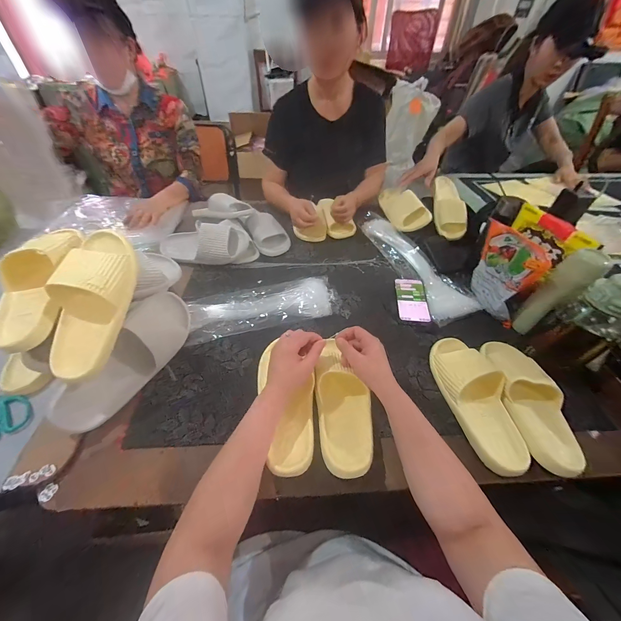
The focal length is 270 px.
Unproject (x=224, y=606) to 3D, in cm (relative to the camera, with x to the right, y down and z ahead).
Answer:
(-9.1, 31.2, 28.7)

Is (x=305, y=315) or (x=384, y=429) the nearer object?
(x=384, y=429)

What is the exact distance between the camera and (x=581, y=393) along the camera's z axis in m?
0.548

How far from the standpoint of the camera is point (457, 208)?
889mm

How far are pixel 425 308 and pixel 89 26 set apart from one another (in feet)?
4.187

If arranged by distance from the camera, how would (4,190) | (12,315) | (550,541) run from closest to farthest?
(12,315)
(550,541)
(4,190)

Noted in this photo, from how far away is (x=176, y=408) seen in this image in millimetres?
483

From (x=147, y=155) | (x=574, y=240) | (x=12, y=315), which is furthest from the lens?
(x=147, y=155)

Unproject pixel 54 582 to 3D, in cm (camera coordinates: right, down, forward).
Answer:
(-74.1, 78.9, 78.9)

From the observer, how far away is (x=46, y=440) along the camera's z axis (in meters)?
0.437

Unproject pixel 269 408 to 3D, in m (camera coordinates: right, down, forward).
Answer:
(-0.065, 0.153, 0.426)

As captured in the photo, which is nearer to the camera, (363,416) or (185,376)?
(363,416)

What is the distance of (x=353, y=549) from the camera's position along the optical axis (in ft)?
1.343

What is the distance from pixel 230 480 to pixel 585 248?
740mm

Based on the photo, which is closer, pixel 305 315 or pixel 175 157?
pixel 305 315

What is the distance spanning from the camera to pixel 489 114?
3.458 ft

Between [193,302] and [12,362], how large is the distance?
0.321 meters

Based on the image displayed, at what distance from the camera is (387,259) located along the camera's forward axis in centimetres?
81.0

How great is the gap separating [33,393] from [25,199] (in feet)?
2.175

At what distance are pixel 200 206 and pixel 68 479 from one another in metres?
0.880

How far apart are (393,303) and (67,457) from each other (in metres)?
0.686

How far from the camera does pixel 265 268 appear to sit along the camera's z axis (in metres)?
0.782

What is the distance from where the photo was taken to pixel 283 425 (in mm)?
446
